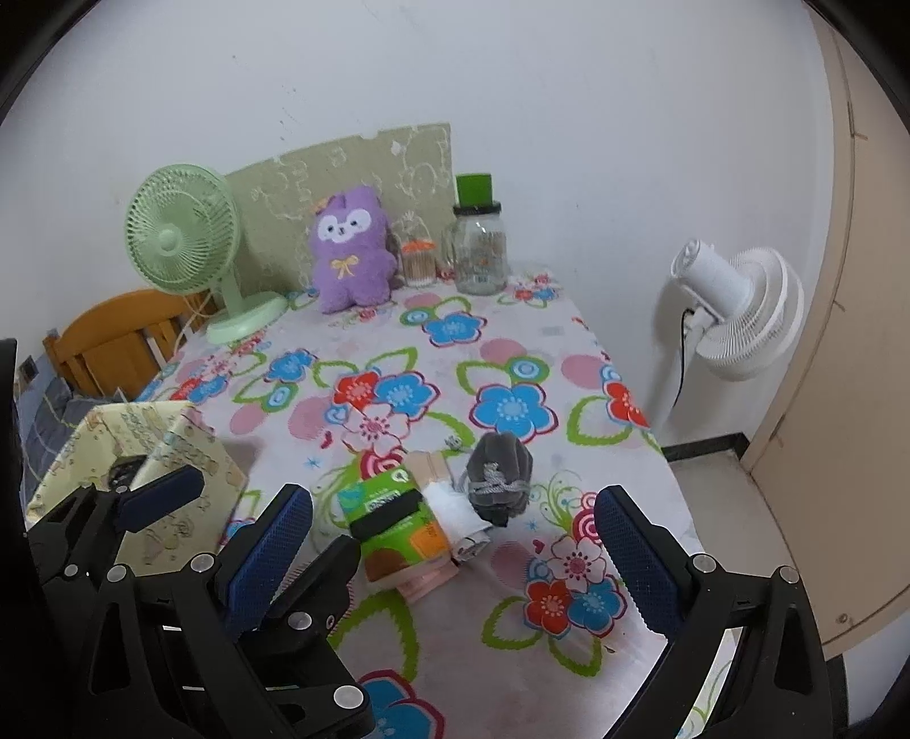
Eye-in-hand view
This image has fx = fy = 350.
Question: If the image were flipped vertically, which would be further left, the white floor fan located at x=734, y=307 or the grey drawstring pouch?
A: the white floor fan
B: the grey drawstring pouch
Answer: B: the grey drawstring pouch

Question: Where should a robot be, right or left of the green desk fan located at x=182, y=239, to push it away from the side edge of the picture it's nearest?
A: left
B: right
Answer: A: left

Question: If you number the objects in this photo along a horizontal line so that the grey drawstring pouch gets a smaller number than the green desk fan located at x=182, y=239, do you start counting from the left or right?
A: right
B: left
Answer: A: right

Question: In the camera image, is it false that the green lid isn't on the white floor fan located at x=734, y=307's left?
A: no
B: yes
Answer: B: yes

Question: The yellow patterned fabric bin located at x=154, y=455 sits toward which compass direction, east or west, if this photo was taken with the camera level and looking north?
A: east
B: west
Answer: B: west

Question: If this photo were rotated 360 degrees, which side would the yellow patterned fabric bin located at x=154, y=455 be on, right or left?
A: left
B: right
Answer: A: left

